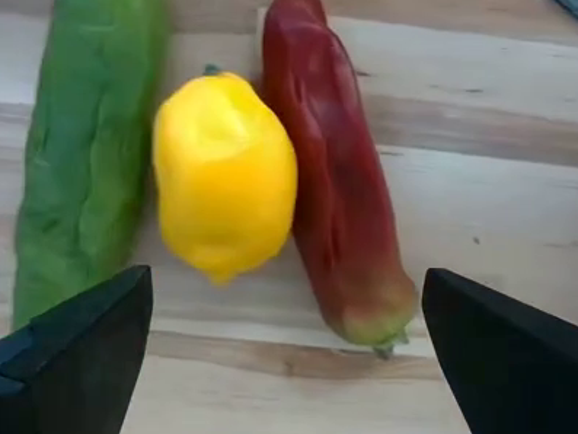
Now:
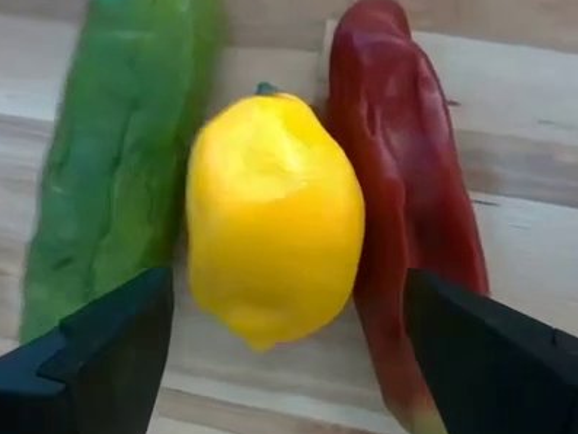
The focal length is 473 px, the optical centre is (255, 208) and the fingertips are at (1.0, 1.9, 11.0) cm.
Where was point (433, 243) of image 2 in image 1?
[350, 189]
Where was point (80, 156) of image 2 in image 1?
[59, 133]
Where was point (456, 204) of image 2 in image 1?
[367, 157]
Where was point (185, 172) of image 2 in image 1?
[150, 142]
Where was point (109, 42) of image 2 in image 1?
[79, 35]
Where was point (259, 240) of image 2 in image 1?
[216, 191]
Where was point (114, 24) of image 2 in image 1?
[81, 19]
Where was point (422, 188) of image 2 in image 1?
[340, 145]
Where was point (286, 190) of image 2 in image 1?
[234, 151]
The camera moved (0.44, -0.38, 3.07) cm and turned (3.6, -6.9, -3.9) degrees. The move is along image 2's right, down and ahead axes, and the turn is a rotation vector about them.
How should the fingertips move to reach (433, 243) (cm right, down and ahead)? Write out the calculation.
Match in image 1: (350, 189)
Lens distortion: small
With the camera's turn undone = (350, 189) rotated by (-3.6, 6.9, 3.9) degrees = (411, 227)
Shift in x = 411 − 433 = -22 px
Pixels from centre = 411 − 255 = 156 px
Depth = (focal length × move right − pixels from centre × move ahead) ÷ shift = (473 × 0.44 − 156 × 3.07) ÷ (-22) = (208.12 − 478.92) ÷ (-22) = -270.8 ÷ (-22) = 12.3 cm
Right of the camera = (x − centre x) × depth ÷ focal length = (433 − 255) × 12.3 ÷ 473 = 4.6 cm
Down from the camera = (y − centre y) × depth ÷ focal length = (243 − 208) × 12.3 ÷ 473 = 0.9 cm
From the fingertips = (right, down, depth) − fingertips = (4.6, 0.9, 12.3) − (1.0, 1.9, 11.0) = (3.6, -1.0, 1.3) cm
Between the fingers? no
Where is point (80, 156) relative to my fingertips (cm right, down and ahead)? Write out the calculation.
Match in image 1: (59, 133)
Lens distortion: small
With the camera's turn undone = (59, 133) rotated by (-3.6, 6.9, 3.9) degrees = (128, 155)
Shift in x = 128 − 80 = 48 px
Pixels from centre = 128 − 255 = -127 px
Depth = (focal length × move right − pixels from centre × move ahead) ÷ shift = (473 × 0.44 − (-127) × 3.07) ÷ 48 = (208.12 − (-389.89)) ÷ 48 = 598.01 ÷ 48 = 12.5 cm
Right of the camera = (x − centre x) × depth ÷ focal length = (80 − 255) × 12.5 ÷ 473 = -4.6 cm
Down from the camera = (y − centre y) × depth ÷ focal length = (156 − 208) × 12.5 ÷ 473 = -1.4 cm
From the fingertips = (right, down, depth) − fingertips = (-4.6, -1.4, 12.5) − (1.0, 1.9, 11.0) = (-5.6, -3.3, 1.5) cm
Between the fingers? no
